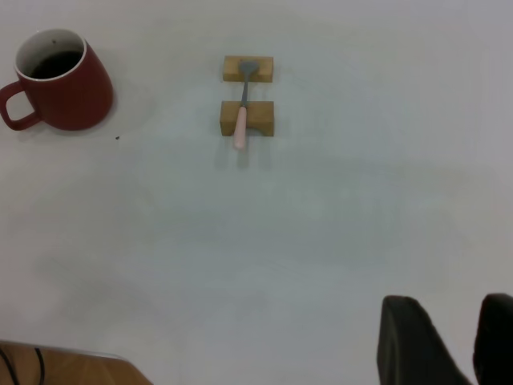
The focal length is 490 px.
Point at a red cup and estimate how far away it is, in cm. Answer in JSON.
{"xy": [72, 100], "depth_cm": 53.0}
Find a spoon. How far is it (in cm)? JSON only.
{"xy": [246, 67], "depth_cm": 59.9}
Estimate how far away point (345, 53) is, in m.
0.626
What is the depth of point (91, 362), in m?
0.451
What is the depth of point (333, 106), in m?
0.587
